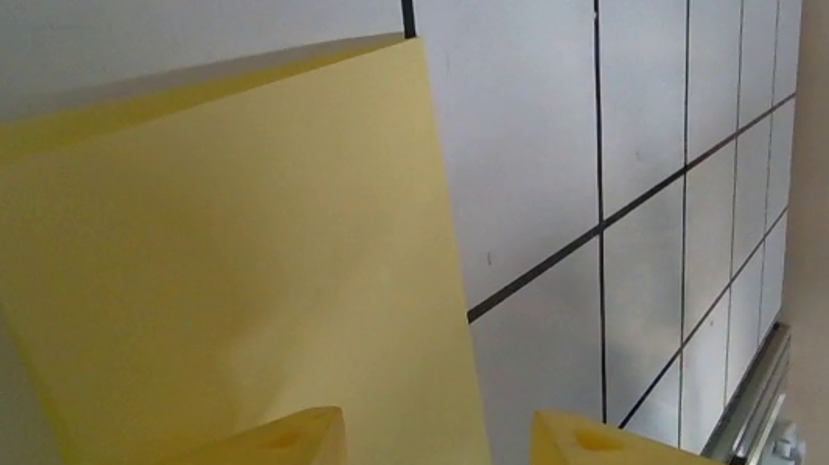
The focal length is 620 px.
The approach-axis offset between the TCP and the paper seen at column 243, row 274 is 1 inch.
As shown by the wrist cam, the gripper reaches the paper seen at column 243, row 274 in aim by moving up.
